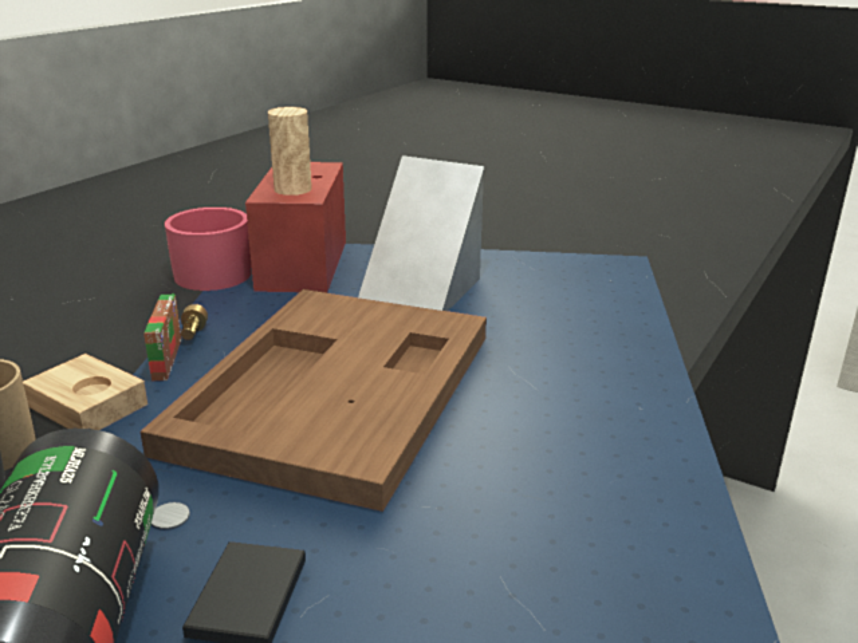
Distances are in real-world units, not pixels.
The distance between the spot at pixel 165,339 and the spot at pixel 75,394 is 7.2 centimeters.
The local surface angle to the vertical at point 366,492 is 0 deg.
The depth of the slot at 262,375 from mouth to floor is 1.4 centimeters.
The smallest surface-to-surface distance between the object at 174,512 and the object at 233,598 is 3.6 centimeters.
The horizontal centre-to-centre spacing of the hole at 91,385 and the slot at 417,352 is 21.2 centimeters.
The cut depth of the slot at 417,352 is 1.1 centimeters.
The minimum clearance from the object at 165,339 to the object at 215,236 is 8.9 centimeters.
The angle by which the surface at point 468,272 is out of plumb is 0 deg.
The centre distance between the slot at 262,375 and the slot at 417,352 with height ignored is 10.6 centimeters.
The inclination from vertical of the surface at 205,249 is 0 deg.
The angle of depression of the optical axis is 27 deg.
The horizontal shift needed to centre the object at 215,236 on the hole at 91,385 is 22.2 centimeters.
